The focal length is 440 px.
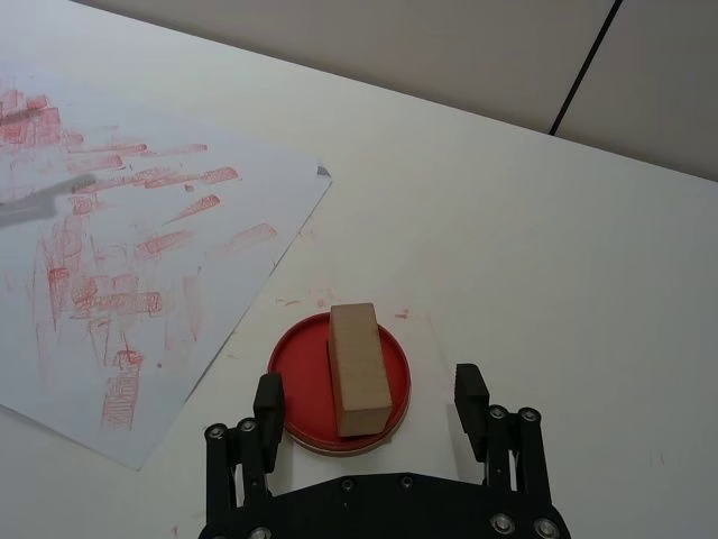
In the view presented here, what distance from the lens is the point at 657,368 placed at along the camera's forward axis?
9.65 inches

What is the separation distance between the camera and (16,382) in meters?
0.201

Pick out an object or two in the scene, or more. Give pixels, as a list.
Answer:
- light-brown wooden block stamp [357,359]

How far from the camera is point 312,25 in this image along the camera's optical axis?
381mm

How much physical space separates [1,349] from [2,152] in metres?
0.142

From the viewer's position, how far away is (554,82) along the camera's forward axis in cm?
35.9

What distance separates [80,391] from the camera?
20.1 centimetres

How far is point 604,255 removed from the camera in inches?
11.42

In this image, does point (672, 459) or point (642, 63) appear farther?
point (642, 63)

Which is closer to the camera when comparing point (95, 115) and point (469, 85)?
point (95, 115)

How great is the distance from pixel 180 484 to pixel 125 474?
0.076 feet

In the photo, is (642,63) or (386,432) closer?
(386,432)

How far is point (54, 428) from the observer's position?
0.624 feet

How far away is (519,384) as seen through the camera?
0.748ft

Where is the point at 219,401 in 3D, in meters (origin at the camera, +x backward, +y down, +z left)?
(-0.205, 0.061, 0.066)

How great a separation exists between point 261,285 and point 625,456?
20.4 centimetres

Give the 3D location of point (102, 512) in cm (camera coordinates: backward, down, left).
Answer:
(-17.4, 9.7, 10.3)

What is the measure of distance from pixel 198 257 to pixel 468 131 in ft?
0.749
